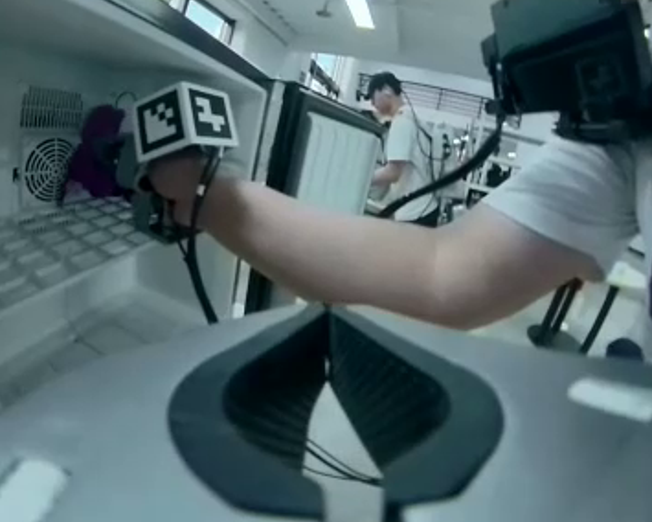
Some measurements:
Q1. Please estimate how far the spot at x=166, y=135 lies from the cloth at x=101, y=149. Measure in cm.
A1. About 10.9 cm apart.

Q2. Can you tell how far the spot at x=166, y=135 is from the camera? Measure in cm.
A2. Somewhere near 20.6 cm.

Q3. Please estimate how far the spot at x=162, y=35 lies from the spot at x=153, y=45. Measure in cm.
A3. Approximately 1.5 cm.

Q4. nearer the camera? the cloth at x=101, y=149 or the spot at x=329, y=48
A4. The cloth at x=101, y=149.

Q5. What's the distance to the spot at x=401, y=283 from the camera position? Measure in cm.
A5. Maybe 24.0 cm.

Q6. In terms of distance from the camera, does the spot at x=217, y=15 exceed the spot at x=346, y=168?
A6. yes

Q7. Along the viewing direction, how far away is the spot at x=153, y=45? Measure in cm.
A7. 13.1 cm, roughly.

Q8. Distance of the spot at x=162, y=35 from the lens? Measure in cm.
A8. The spot at x=162, y=35 sits about 12.3 cm away.

